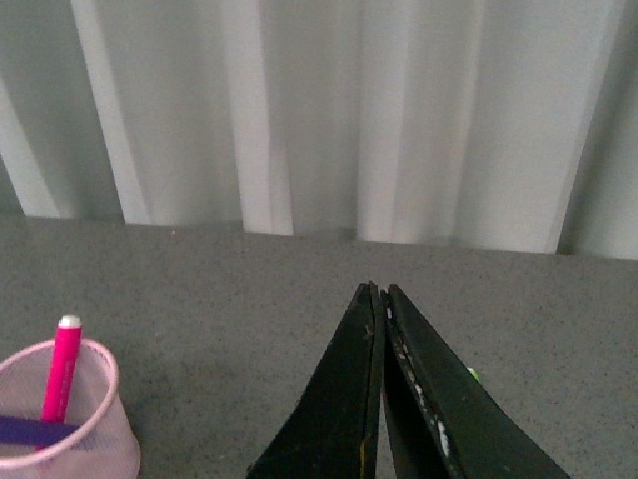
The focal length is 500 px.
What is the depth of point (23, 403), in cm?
32.2
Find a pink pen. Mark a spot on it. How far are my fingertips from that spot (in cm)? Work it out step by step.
Where the fingertips would meet: at (364, 299), depth ≈ 10.0 cm
Pink pen: at (68, 334), depth ≈ 31.4 cm
Ahead = object depth - fingertip depth = 31.4 - 10.0 = 21.4 cm
Right of the fingertips ≈ -17.1 cm
Down from the fingertips ≈ 7.1 cm
Distance = √(ahead² + right² + down²) = √(21.4² + (-17.1)² + 7.1²) = 28.3 cm
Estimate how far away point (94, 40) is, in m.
0.49
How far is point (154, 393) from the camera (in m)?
0.42
